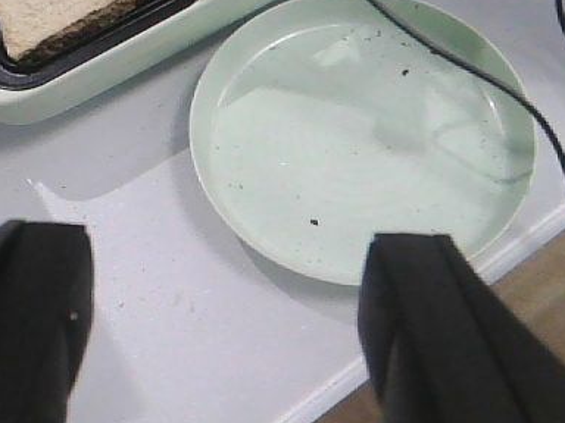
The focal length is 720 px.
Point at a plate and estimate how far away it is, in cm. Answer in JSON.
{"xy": [337, 135], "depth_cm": 41.0}
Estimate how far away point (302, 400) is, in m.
0.344
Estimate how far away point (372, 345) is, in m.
0.106
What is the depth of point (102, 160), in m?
0.416
